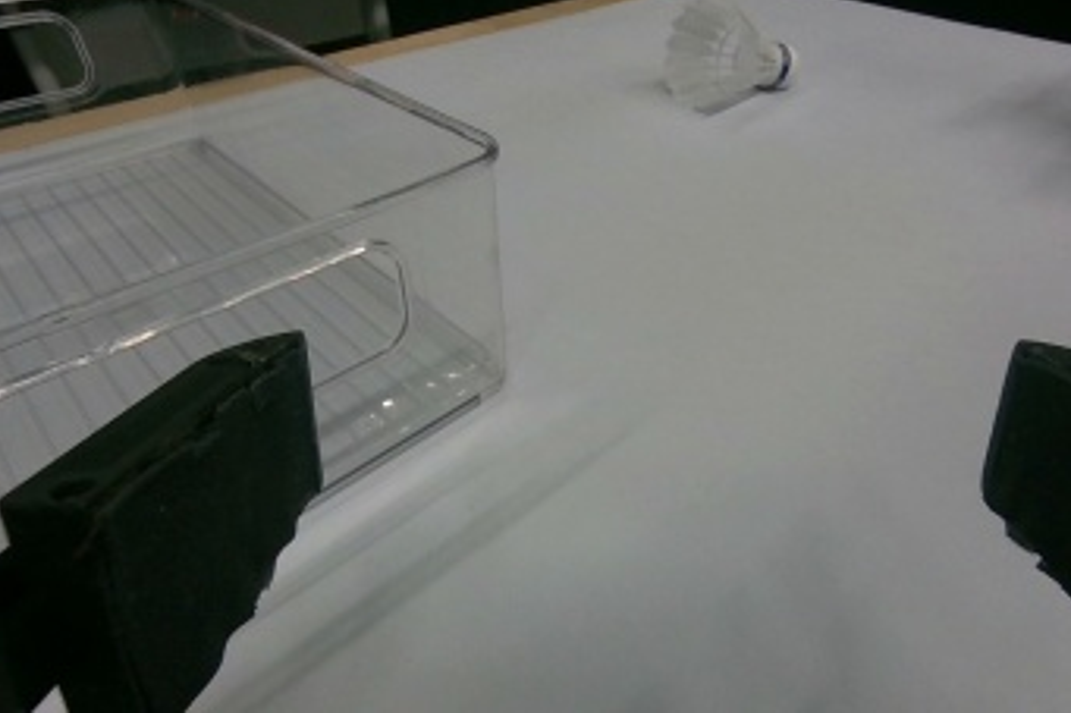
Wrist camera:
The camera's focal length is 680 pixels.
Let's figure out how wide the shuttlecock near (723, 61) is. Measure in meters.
0.062

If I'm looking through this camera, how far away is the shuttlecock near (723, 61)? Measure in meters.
0.392

